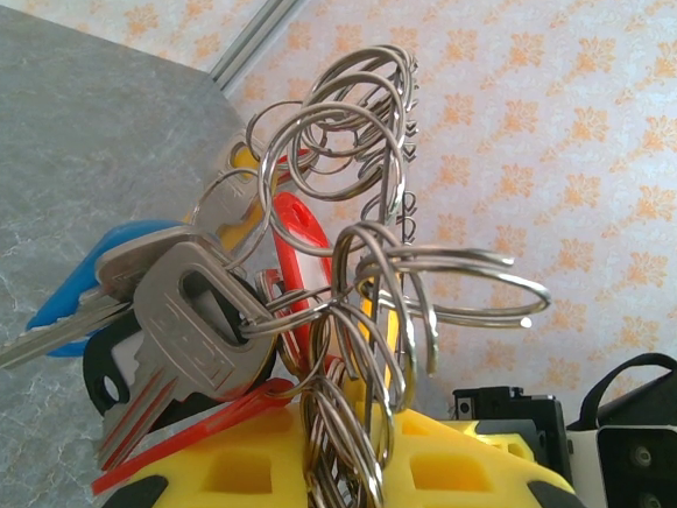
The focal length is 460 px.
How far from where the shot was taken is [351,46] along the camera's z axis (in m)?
0.765

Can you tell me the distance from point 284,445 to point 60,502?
271 millimetres

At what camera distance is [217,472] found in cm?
7.1

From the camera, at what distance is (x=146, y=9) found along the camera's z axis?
2.119ft

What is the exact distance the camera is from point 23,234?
352 mm

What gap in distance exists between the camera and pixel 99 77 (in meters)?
0.557

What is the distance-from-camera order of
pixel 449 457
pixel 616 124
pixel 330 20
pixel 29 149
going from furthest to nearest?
pixel 330 20
pixel 616 124
pixel 29 149
pixel 449 457

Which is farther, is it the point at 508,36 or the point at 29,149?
the point at 508,36

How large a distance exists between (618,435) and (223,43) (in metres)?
0.820

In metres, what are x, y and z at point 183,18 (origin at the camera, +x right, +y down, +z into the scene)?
(-0.238, -0.362, 0.703)

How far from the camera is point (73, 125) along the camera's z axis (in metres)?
0.470

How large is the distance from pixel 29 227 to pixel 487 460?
1.306 feet

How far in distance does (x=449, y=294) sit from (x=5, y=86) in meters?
0.631

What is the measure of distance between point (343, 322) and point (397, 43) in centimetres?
75.1

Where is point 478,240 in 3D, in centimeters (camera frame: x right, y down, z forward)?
(22.2, -2.1, 72.7)

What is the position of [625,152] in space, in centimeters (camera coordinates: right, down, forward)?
(40.1, -14.2, 63.5)

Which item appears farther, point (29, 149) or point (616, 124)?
point (616, 124)

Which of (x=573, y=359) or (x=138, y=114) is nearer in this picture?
(x=138, y=114)

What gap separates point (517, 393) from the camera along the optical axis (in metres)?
0.248

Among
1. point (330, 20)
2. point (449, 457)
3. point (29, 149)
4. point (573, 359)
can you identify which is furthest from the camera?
point (330, 20)

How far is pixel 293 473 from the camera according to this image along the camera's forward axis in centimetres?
6.6

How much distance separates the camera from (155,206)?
0.489 meters

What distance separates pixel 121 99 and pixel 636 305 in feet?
2.470
